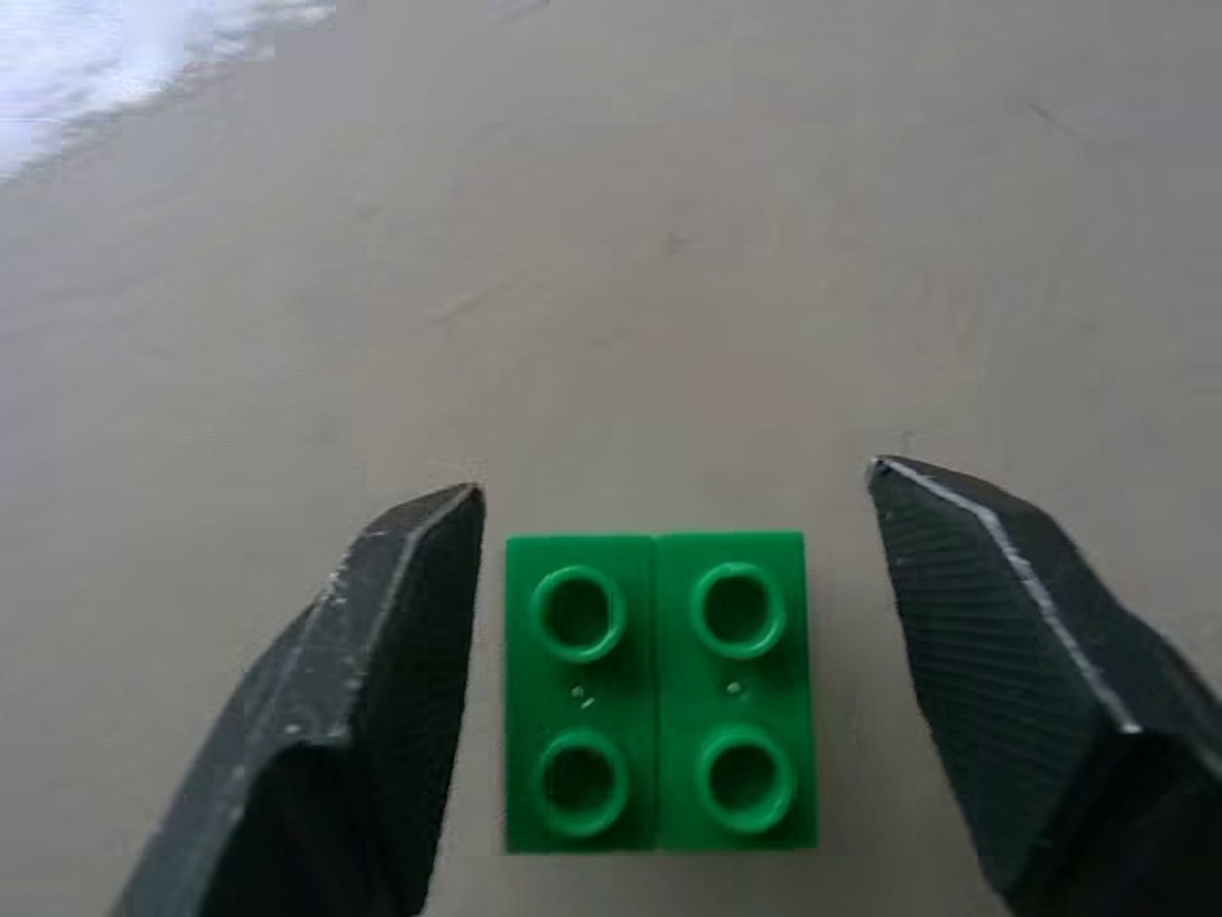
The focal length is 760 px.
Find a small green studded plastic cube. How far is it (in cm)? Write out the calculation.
Pixel: (659, 725)
Edge pixels: (658, 538), (661, 847)
Apparent size = sqrt((661 - 658)^2 + (847 - 538)^2) = 309 px
Physical size: about 3.6 cm
Distance = focal length * physical size / apparent size = 760 * 3.6 / 309 = 8.9 cm
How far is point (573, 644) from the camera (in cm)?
9.0
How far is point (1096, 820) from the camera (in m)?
0.060
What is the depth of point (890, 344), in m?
0.122
